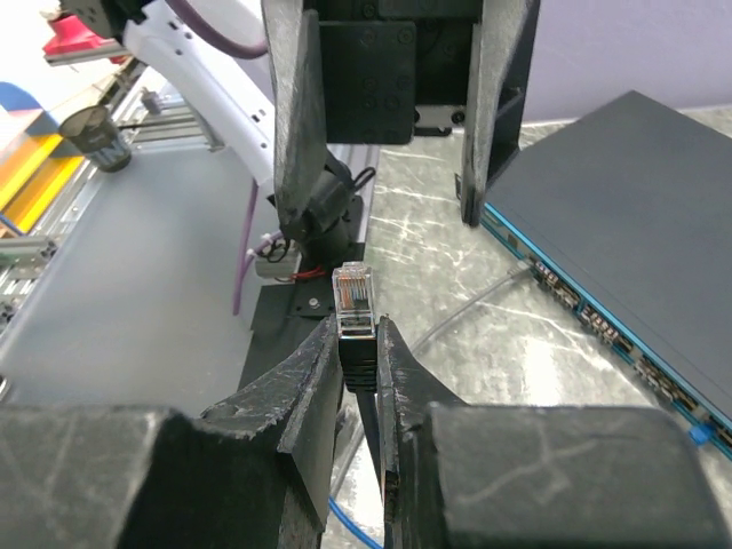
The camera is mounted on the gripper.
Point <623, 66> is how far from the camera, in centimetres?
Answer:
~64.5 centimetres
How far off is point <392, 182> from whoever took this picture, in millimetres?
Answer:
~663 millimetres
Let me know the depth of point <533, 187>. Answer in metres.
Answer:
~0.539 metres
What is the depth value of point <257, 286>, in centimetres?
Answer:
~58.5 centimetres
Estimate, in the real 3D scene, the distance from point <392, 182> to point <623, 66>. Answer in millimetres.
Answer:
~373 millimetres
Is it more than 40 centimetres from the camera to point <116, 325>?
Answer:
Yes
